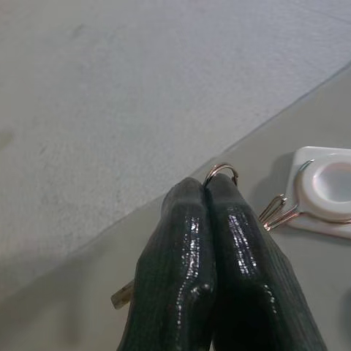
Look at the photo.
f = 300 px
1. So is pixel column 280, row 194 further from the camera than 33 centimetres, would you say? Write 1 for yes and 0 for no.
0
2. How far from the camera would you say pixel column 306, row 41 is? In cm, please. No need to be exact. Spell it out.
eighteen centimetres
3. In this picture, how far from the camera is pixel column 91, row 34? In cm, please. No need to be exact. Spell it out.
twenty-seven centimetres
